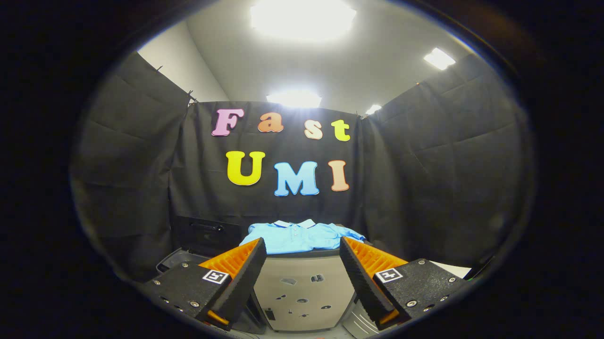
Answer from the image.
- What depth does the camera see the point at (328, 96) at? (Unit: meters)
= 2.690
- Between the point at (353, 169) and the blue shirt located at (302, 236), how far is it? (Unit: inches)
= 39.0
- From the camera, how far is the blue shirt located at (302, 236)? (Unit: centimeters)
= 47.3
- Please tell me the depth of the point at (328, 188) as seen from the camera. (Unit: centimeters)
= 125.0
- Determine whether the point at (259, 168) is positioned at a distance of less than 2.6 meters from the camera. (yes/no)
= Yes
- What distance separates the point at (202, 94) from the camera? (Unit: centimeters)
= 149.8
